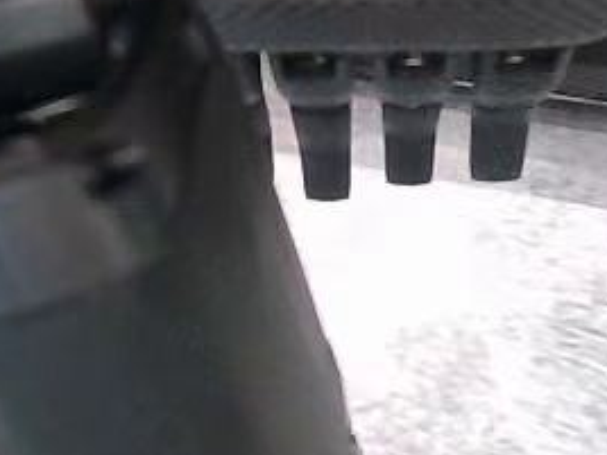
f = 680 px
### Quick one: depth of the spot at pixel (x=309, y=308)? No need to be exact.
7 centimetres

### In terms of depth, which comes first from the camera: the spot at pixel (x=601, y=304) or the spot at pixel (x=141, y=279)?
the spot at pixel (x=141, y=279)

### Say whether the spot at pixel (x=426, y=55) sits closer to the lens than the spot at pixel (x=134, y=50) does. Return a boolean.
false

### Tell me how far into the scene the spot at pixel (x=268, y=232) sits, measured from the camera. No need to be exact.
7 centimetres

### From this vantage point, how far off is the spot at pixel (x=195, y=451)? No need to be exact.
6 centimetres

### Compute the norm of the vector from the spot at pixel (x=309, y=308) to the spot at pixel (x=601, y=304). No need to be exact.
45 centimetres

